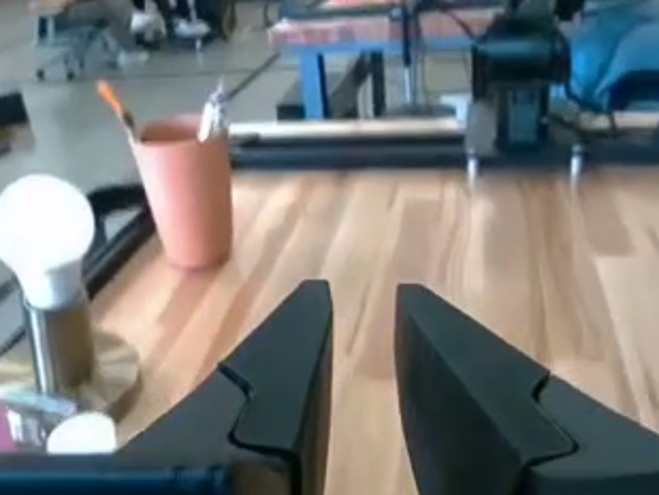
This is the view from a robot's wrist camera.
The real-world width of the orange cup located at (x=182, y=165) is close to 69 millimeters.
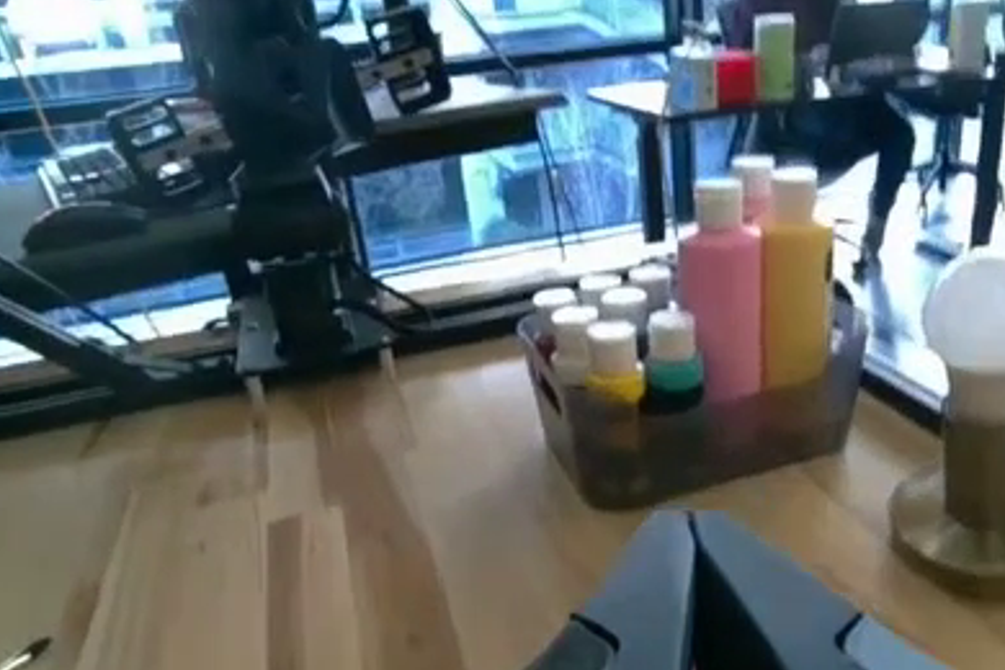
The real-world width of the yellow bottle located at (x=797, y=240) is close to 41 millimeters.
